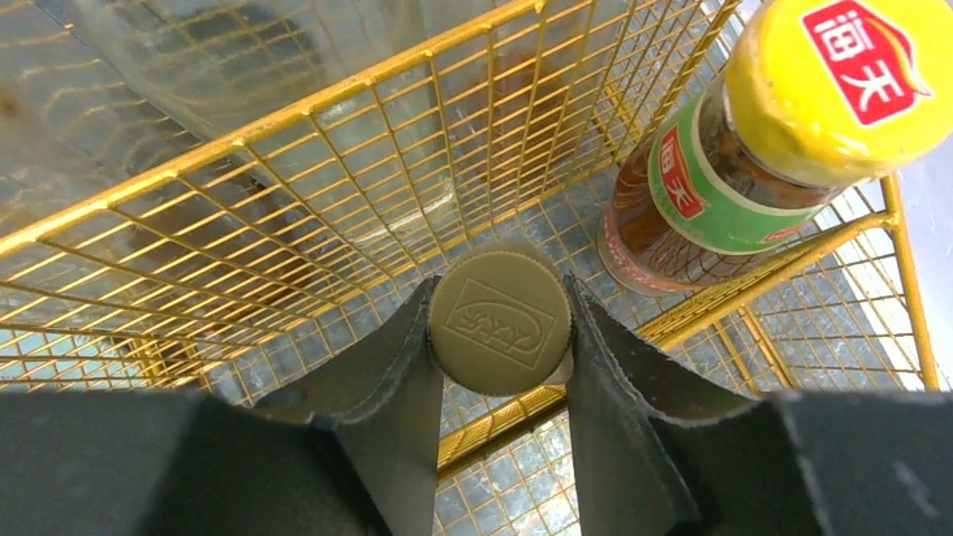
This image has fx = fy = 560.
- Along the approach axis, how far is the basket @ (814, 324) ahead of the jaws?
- 0.068 m.
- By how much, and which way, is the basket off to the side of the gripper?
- Just about 0.166 m to the right.
